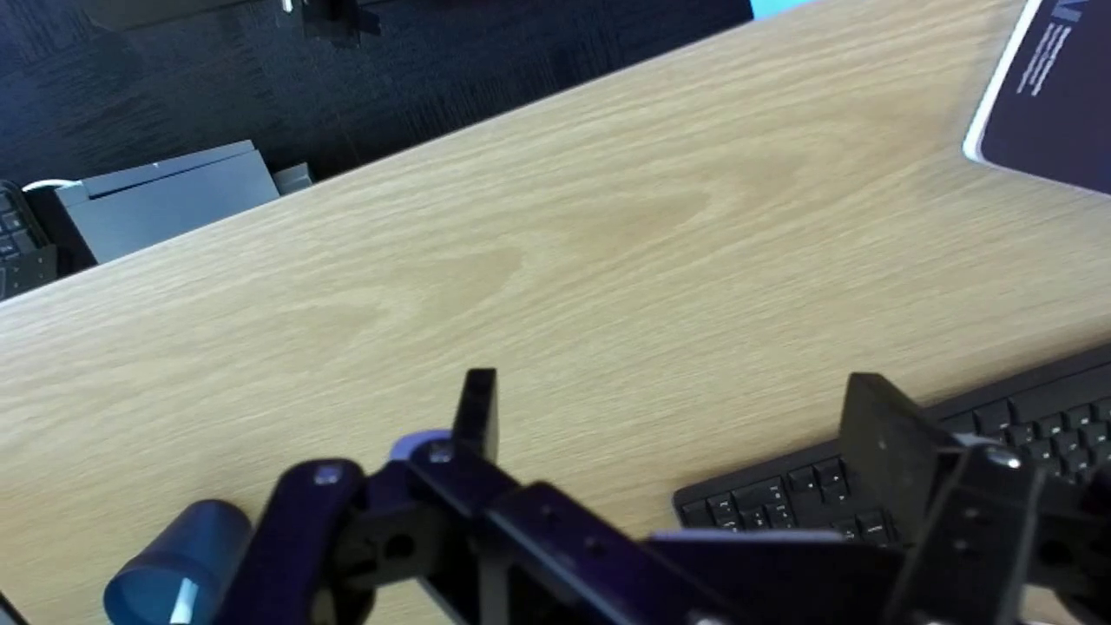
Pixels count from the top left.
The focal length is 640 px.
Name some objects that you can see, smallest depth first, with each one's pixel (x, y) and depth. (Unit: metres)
dark blue cup: [181, 577], 0.444 m
black keyboard: [1057, 415], 0.450 m

